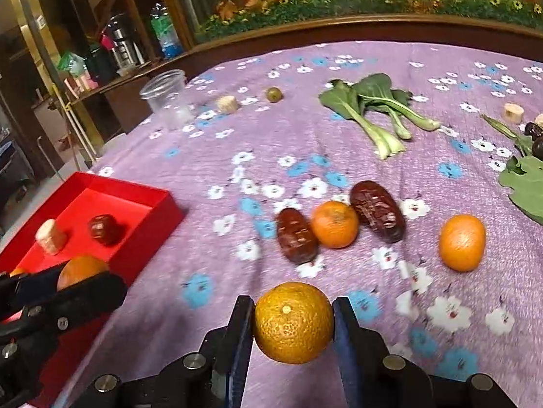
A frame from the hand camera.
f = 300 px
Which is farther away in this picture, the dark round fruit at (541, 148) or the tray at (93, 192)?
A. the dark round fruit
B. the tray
B.
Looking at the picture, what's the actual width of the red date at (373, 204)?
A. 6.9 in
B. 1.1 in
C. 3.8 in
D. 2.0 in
B.
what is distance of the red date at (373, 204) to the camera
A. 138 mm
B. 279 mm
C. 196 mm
C.
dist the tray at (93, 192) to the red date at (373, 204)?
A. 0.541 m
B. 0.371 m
B.
